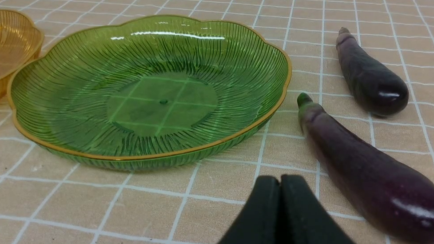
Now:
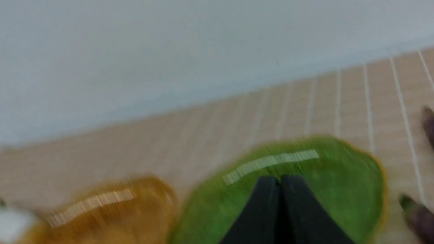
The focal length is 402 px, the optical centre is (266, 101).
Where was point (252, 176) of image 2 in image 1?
[144, 43]
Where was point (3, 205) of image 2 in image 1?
out of view
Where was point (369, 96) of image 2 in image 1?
[293, 12]
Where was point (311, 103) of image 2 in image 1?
[231, 2]
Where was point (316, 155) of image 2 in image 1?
[223, 38]
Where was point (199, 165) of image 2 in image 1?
[83, 25]
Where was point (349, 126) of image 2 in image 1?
[264, 31]
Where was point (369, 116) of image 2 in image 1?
[288, 28]
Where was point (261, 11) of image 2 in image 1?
out of view
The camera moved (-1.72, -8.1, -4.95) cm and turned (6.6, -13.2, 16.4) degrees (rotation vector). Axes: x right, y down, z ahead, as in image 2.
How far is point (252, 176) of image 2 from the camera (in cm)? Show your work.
Match in image 1: (144, 43)
Lens distortion: small
Without the rotation = (144, 43) rotated by (-6.6, 13.2, -16.4) degrees = (235, 113)
Shift in y = 113 - 176 = -63 px
Pixels from centre = 113 - 101 = 12 px
Depth = (focal length × move down - pixels from centre × move ahead) / shift = (402 × (-8.1) - 12 × (-4.95)) / (-63) = (-3256.2 - (-59.4)) / (-63) = -3196.8 / (-63) = 50.7 cm
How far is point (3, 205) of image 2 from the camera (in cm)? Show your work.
Match in image 1: out of view, so can't triangulate
Estimated depth ≈ 71.6 cm
